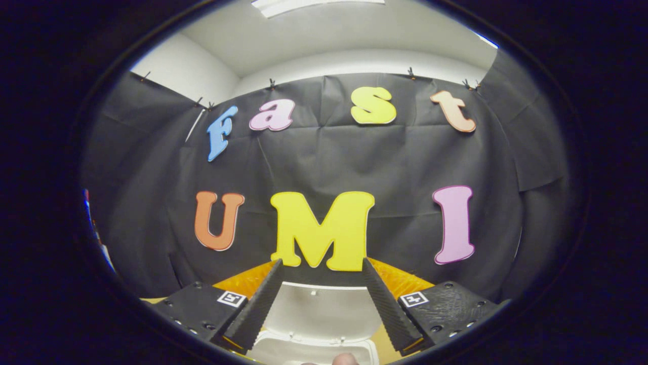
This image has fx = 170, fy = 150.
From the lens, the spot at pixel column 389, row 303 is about 6.7 cm away.
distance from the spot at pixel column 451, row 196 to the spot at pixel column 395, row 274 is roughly 47.4 cm
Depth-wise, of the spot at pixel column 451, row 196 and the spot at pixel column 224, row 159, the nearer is the spot at pixel column 451, row 196.
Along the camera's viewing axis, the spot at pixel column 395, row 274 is 10.6 cm out.
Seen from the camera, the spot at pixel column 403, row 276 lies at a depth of 10.0 cm.
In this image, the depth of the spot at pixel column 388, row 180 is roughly 49.7 cm.
